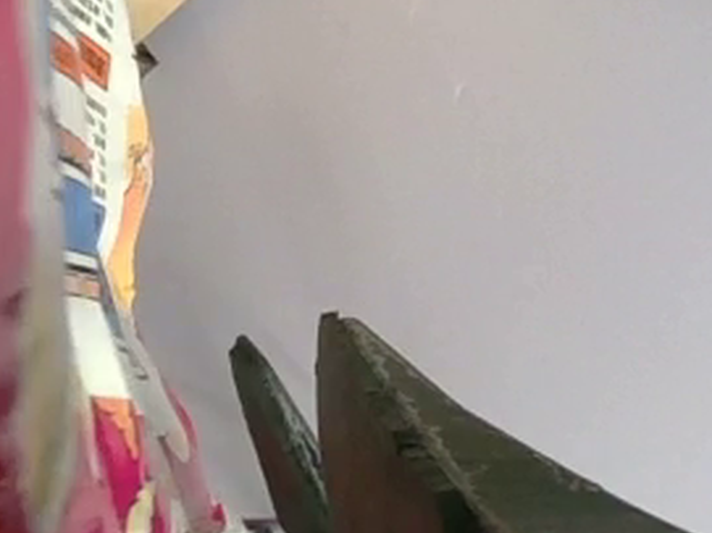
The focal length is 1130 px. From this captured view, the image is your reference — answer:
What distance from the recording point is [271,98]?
2.628ft

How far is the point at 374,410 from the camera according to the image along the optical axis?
11.4cm

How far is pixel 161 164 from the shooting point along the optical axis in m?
0.827

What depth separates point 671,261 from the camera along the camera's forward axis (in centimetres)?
73.9

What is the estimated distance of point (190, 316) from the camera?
826mm

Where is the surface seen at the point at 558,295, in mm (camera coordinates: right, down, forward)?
(125, 16, 757)

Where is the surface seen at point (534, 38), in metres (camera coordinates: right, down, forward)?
(0.113, -0.150, 0.752)

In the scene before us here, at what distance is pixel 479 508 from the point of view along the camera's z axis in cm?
9.0

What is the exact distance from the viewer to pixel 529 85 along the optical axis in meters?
0.755

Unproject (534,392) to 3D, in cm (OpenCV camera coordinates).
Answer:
(11.0, 7.9, 76.4)

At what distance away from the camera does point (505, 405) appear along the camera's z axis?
0.769 m

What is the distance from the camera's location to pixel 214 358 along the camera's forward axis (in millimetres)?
822
